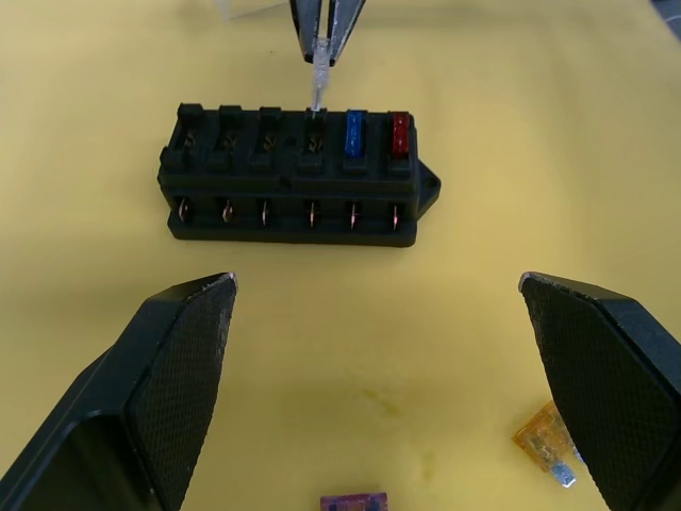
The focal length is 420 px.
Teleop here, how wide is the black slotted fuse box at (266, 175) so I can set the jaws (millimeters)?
That'd be about 48 millimeters.

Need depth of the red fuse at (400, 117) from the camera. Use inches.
5.8 inches.

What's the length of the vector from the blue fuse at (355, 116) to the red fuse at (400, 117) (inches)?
Somewhere around 0.6 inches.

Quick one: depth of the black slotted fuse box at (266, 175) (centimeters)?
14.2 centimeters.

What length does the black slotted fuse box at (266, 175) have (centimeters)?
I'd say 10.3 centimeters.

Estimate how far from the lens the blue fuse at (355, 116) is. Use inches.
About 5.8 inches.

